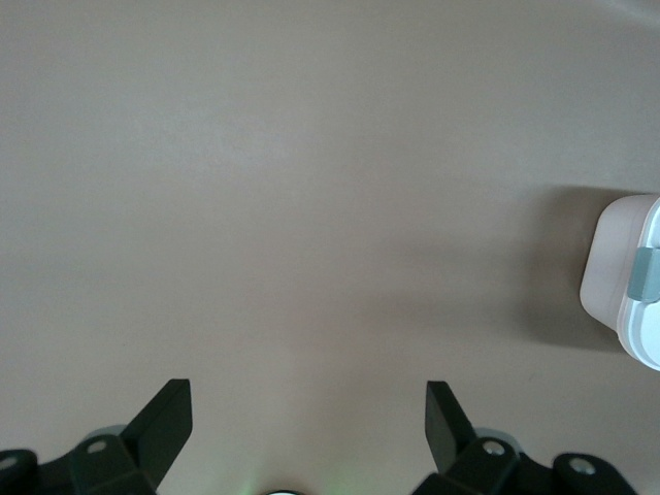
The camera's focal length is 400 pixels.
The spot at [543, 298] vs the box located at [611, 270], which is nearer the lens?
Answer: Of the spot at [543, 298] and the box located at [611, 270], the one in front from the camera's view is the box located at [611, 270].
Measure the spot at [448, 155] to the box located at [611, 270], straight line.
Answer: A string stretched from the spot at [448, 155] to the box located at [611, 270] would measure 11.0 inches.
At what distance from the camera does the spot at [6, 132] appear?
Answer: The spot at [6, 132] has a depth from the camera of 24.3 inches.
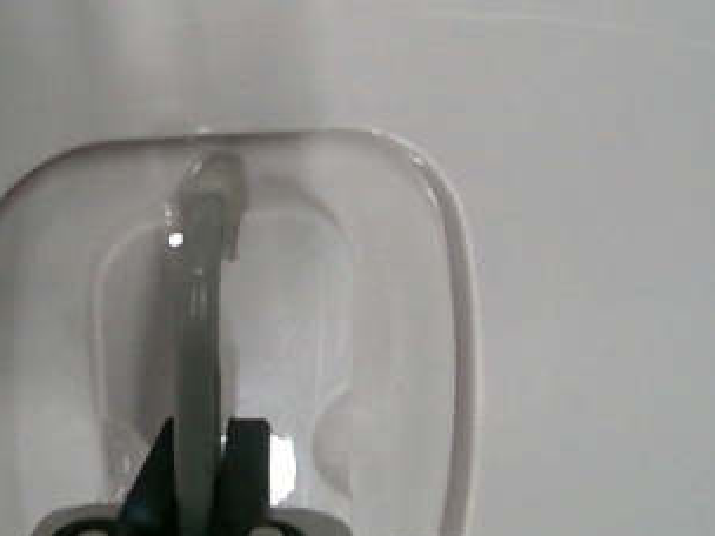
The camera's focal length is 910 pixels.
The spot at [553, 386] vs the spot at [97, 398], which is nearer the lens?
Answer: Of the spot at [553, 386] and the spot at [97, 398], the one in front from the camera's view is the spot at [97, 398].
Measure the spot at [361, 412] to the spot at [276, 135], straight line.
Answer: A string stretched from the spot at [361, 412] to the spot at [276, 135] would measure 2.2 inches.
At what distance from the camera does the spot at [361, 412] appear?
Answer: The spot at [361, 412] has a depth from the camera of 7.0 inches.
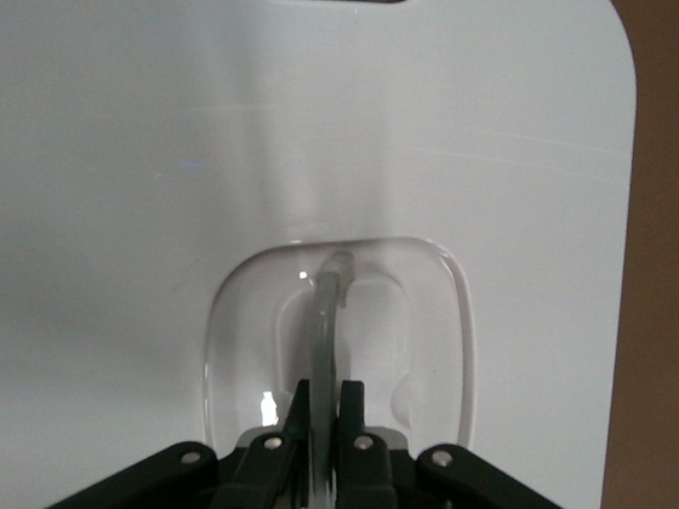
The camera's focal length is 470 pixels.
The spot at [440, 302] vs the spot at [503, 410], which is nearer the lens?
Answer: Of the spot at [440, 302] and the spot at [503, 410], the one in front from the camera's view is the spot at [440, 302].
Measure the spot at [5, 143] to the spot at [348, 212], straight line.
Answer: A string stretched from the spot at [5, 143] to the spot at [348, 212] would measure 4.4 inches.
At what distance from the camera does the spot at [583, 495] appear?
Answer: The spot at [583, 495] has a depth from the camera of 9.4 inches.
